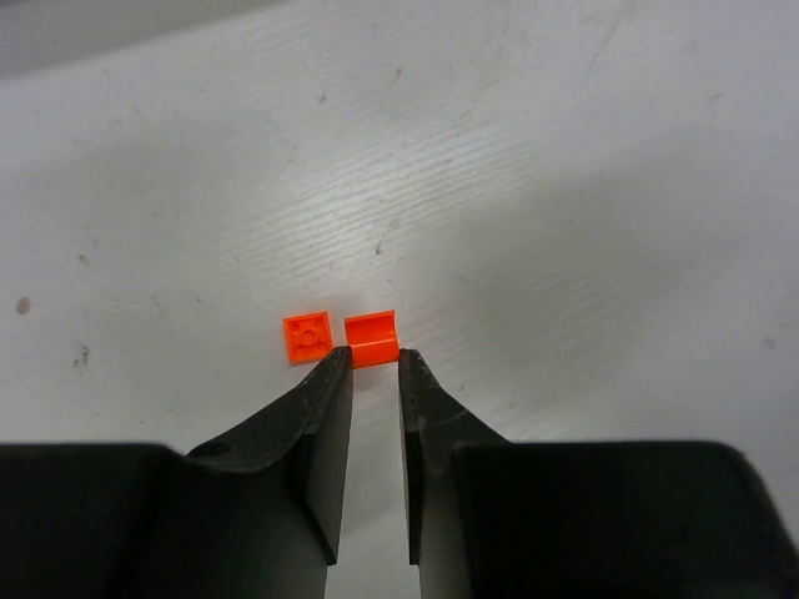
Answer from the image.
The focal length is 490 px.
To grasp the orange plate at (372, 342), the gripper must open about 16 mm.
